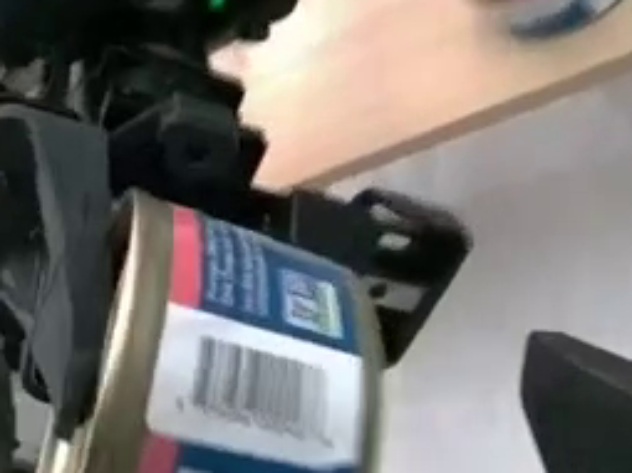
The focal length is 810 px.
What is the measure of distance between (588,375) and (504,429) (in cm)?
41.0

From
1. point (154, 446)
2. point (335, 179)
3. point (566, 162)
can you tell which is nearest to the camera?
point (154, 446)

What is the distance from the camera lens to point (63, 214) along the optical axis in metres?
0.165

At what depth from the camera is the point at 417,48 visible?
0.474 m

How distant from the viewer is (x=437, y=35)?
1.534 feet

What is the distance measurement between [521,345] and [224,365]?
1.359ft

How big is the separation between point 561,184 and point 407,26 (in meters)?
0.162

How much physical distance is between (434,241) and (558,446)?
0.477 ft

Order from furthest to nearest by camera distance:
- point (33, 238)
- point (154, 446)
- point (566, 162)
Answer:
1. point (566, 162)
2. point (33, 238)
3. point (154, 446)

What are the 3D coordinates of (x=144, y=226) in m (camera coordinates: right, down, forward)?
(-0.030, -0.002, 0.137)

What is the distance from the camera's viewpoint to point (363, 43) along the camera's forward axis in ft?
1.718

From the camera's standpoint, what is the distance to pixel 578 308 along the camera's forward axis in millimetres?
502

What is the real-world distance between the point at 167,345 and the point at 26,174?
0.280 ft

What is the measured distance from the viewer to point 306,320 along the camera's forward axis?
0.139m

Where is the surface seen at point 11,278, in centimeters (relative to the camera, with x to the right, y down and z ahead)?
(-7.7, 1.1, 19.4)

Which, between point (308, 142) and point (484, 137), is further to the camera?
point (484, 137)

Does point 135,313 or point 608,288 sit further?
point 608,288

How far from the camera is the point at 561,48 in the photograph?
0.389 metres

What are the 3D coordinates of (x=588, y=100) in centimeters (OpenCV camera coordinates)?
(19.1, -9.8, 59.9)

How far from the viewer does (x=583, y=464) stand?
97 mm

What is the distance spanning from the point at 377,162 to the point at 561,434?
35.4cm

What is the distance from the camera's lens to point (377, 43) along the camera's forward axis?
50.9 centimetres

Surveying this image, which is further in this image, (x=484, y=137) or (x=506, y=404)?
(x=484, y=137)
